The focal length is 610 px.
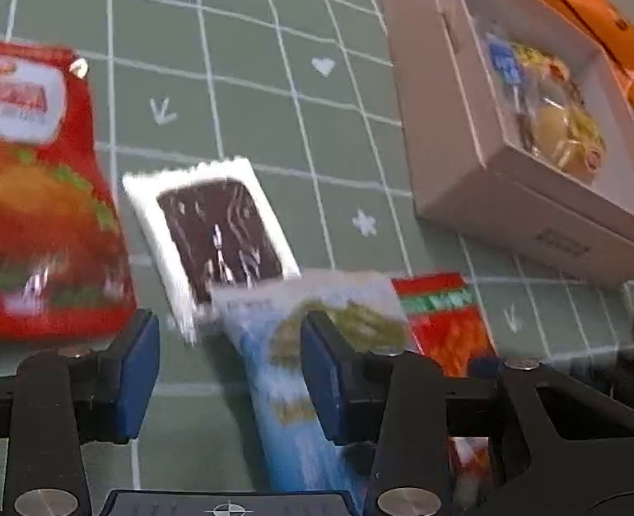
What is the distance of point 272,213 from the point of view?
0.885 ft

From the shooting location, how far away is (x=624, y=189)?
429 millimetres

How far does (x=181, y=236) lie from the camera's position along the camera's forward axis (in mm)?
239

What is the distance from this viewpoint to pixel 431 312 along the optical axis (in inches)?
11.35

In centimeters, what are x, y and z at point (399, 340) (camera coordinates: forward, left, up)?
(25.7, -3.5, -3.5)

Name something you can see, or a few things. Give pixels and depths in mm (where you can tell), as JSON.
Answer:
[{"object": "pink box", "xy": [512, 150], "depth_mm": 286}, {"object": "blue seaweed pack", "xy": [296, 389]}, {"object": "small red pack", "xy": [443, 333], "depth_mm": 285}, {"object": "dark brown sachet", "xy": [216, 228], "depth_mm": 250}, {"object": "orange bag", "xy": [603, 27], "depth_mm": 496}]

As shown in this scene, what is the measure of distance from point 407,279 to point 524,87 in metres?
0.184

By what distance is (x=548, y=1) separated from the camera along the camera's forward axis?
0.492 metres

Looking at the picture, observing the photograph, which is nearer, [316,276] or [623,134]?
[316,276]

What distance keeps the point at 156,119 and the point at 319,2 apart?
6.72 inches

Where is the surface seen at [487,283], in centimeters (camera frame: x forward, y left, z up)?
(33.9, -9.6, -1.6)

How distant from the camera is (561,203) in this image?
32.3cm

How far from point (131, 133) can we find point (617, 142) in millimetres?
376

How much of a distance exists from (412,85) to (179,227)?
0.191 meters

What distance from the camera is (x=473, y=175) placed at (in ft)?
0.983

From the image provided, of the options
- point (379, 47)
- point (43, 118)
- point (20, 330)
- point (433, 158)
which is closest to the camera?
point (20, 330)

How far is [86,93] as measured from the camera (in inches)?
9.30

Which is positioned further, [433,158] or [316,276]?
[433,158]
